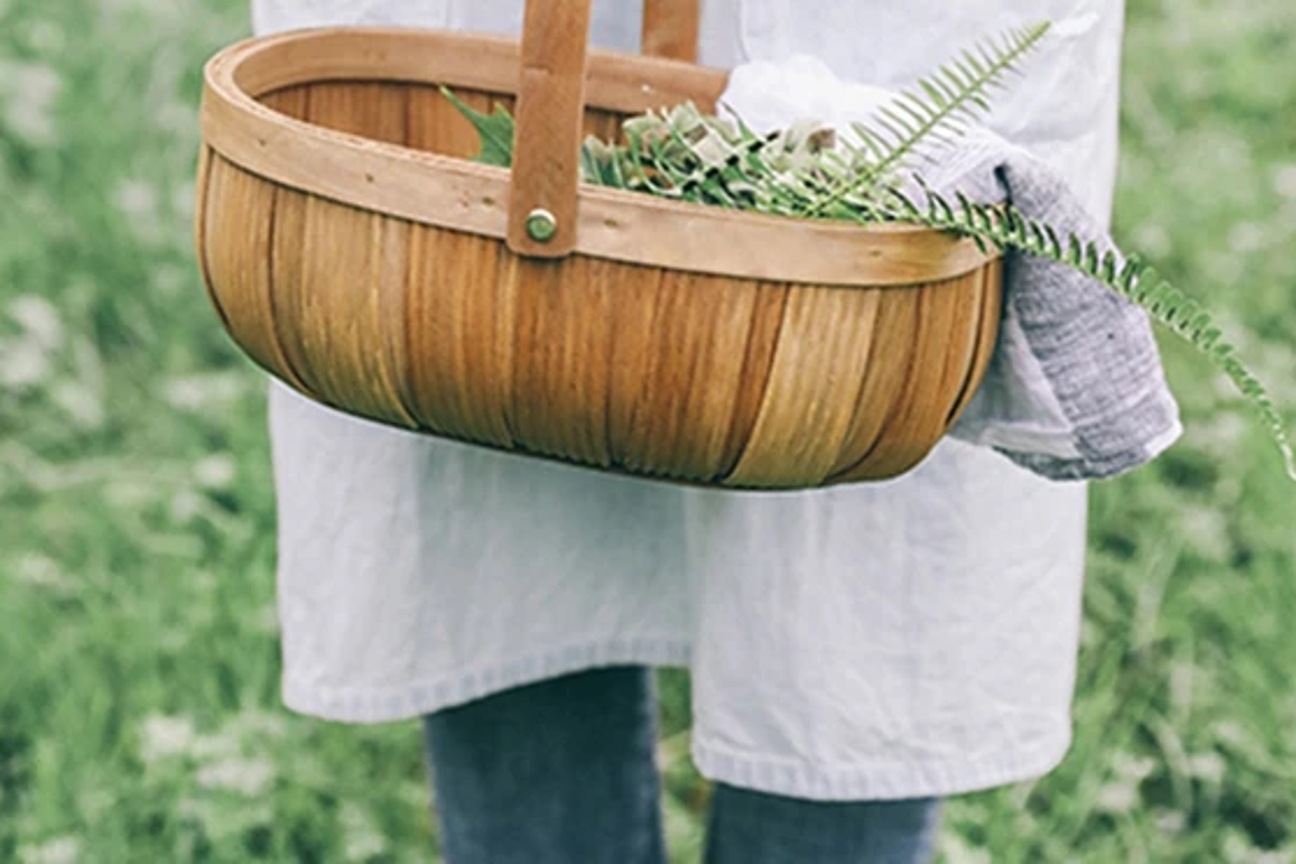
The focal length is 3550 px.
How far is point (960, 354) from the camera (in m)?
1.655
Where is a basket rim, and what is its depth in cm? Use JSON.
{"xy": [493, 186], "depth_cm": 158.2}
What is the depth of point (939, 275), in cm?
161.5
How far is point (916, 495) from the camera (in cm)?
188.1
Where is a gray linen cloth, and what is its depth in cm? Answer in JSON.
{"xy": [1048, 310], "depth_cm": 170.2}
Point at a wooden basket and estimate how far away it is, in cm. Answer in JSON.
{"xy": [551, 247], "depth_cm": 157.2}
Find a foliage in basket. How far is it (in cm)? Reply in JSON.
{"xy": [876, 184], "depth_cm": 164.0}
